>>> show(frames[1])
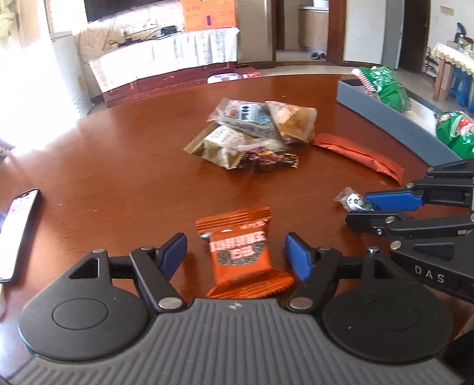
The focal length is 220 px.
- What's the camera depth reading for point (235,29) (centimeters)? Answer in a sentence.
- I'd say 147.4 centimeters.
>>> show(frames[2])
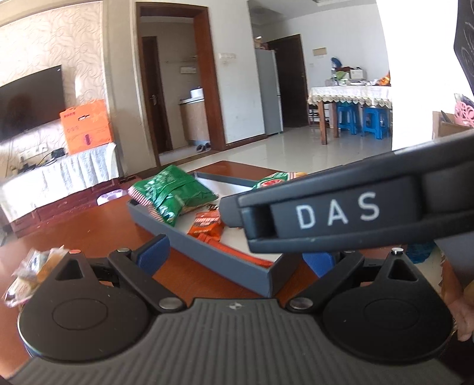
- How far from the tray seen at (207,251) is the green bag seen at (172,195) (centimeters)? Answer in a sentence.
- My estimate is 13.7 centimeters.
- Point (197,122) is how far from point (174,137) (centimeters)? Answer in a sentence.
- That's roughly 61.2 centimeters.
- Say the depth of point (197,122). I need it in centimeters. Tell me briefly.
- Approximately 355.2 centimeters.
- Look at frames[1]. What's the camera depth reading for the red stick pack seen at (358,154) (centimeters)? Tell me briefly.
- About 22.9 centimeters.
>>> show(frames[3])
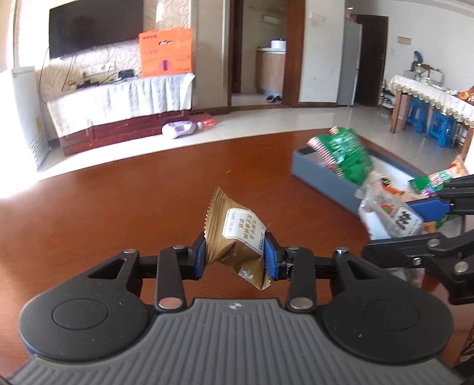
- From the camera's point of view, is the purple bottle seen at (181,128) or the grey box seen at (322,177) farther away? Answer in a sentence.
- The purple bottle is deeper.
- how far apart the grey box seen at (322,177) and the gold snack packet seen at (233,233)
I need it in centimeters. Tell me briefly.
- approx 22.1 centimeters
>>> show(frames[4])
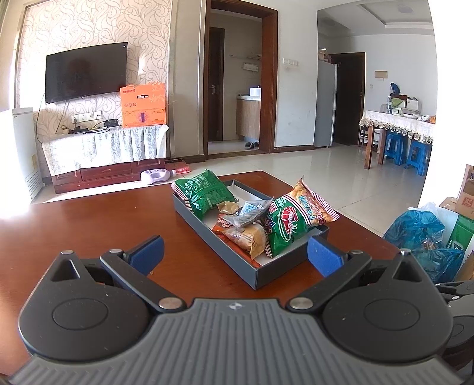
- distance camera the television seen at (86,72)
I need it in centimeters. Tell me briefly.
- Approximately 167.1 centimeters.
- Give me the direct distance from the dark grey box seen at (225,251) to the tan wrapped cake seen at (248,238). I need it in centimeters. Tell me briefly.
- Around 4.5 centimeters.
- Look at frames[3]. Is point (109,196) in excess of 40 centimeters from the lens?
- no
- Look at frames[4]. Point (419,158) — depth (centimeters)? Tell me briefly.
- Estimated at 278.8 centimeters.
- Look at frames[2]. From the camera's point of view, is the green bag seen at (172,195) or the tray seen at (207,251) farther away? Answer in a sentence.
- The green bag is further.
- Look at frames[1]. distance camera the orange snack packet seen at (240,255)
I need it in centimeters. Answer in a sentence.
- I'd estimate 13.6 centimeters.
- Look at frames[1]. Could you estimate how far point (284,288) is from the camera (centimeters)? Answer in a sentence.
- I'd say 12.4 centimeters.
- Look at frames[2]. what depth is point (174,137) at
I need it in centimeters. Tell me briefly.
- About 388.6 centimeters.
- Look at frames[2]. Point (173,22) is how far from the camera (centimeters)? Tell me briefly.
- About 324.4 centimeters from the camera.
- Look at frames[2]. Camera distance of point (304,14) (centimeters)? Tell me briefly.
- Roughly 374.1 centimeters from the viewpoint.
